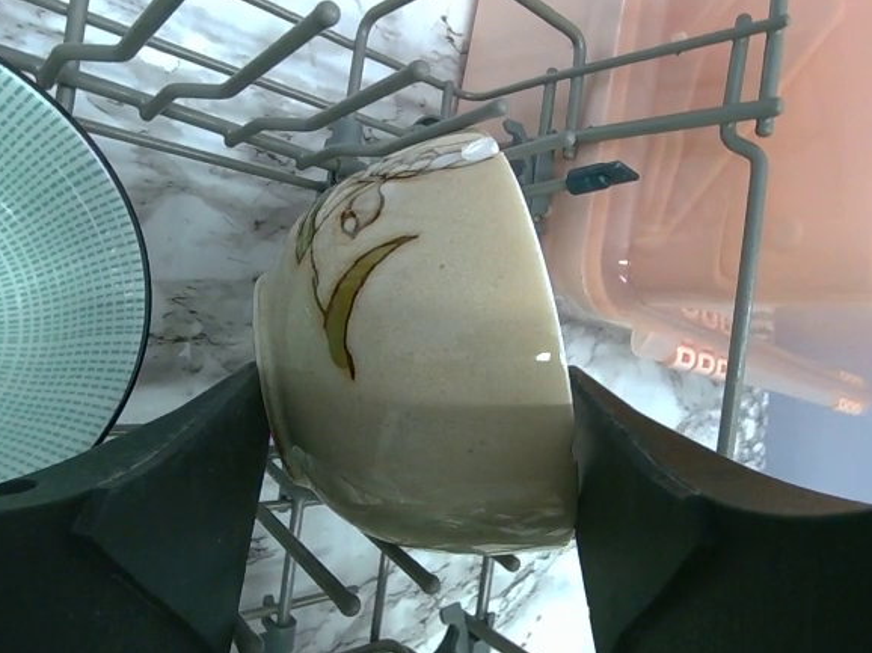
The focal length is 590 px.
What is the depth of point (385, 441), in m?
0.119
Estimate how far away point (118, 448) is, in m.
0.092
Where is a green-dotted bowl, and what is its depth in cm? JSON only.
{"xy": [30, 267], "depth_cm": 15.1}
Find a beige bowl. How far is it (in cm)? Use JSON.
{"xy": [424, 341], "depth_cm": 11.5}
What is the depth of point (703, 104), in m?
0.186
